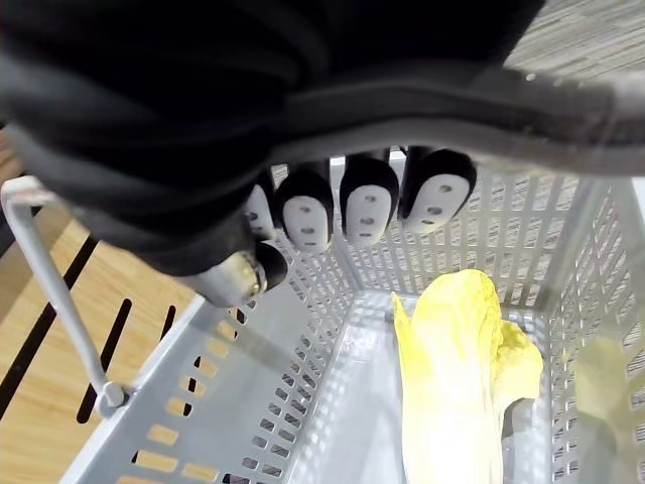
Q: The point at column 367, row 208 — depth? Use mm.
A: 89 mm
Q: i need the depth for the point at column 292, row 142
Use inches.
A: 2.5 in
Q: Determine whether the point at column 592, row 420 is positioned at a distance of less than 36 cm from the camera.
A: yes
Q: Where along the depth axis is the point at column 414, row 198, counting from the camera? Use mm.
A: 88 mm
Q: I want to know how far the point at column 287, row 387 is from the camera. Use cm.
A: 27.0 cm
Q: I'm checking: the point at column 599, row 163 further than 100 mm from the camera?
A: no
